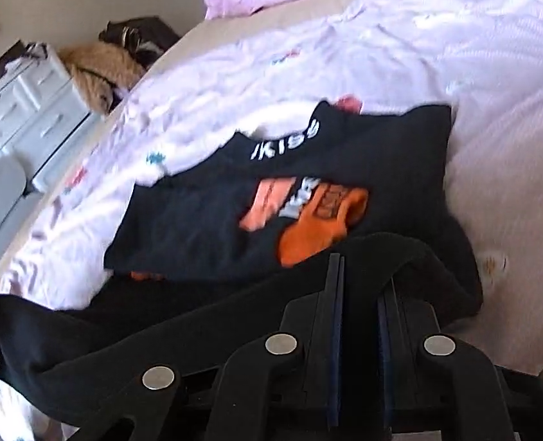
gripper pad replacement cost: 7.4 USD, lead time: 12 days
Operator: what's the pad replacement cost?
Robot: 7.4 USD
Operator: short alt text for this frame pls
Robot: Gripper over dark clothing on bed
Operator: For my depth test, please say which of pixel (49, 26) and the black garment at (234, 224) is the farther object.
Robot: pixel (49, 26)
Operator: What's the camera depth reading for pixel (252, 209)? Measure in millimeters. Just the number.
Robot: 398
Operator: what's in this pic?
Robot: A black gripper is over dark clothing, one piece with an orange and white print, laid on a pale patterned sheet.
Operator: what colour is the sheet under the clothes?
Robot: It's mostly white or pale lavender with small coloured spots.
